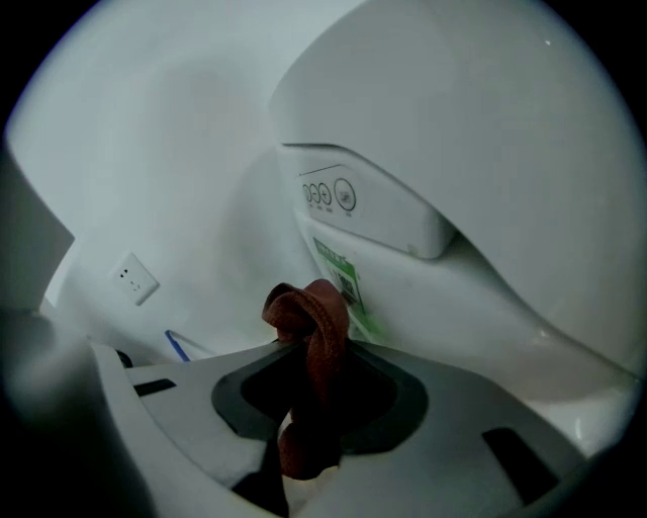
Question: how far away is the green label at (x=338, y=272) from the camera in this shot
Answer in a sentence.
Answer: The distance from the camera to the green label at (x=338, y=272) is 13 cm.

Question: Between the reddish-brown cloth at (x=312, y=309) and the surface at (x=208, y=324), what's closest to the camera? Answer in a sentence.
Answer: Looking at the reddish-brown cloth at (x=312, y=309) and the surface at (x=208, y=324), what sits nearer the lens is the reddish-brown cloth at (x=312, y=309).

Question: Report the depth value at the surface at (x=335, y=331). Answer in a sentence.
Answer: The surface at (x=335, y=331) sits 9 cm from the camera.

Question: In terms of distance from the camera, does the button panel at (x=330, y=194) exceed the surface at (x=243, y=331)?
Answer: no

Question: Which one is more distant from the lens: the surface at (x=251, y=339) or the surface at (x=185, y=303)? Answer in a sentence.
Answer: Depth comparison of the surface at (x=251, y=339) and the surface at (x=185, y=303): the farther is the surface at (x=251, y=339).

